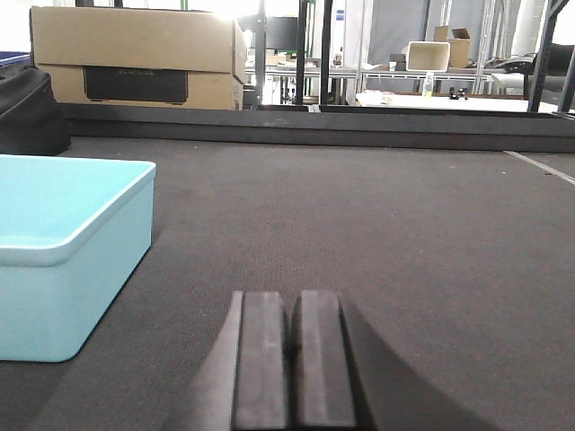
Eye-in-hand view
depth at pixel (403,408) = 7.0 cm.
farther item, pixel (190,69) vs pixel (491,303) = Pixel (190,69).
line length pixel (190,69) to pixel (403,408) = 114.3 cm.
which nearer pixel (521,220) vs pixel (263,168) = Pixel (521,220).
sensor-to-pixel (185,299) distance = 43.7 cm.
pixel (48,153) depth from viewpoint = 92.3 cm.
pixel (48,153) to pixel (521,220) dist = 89.0 cm.
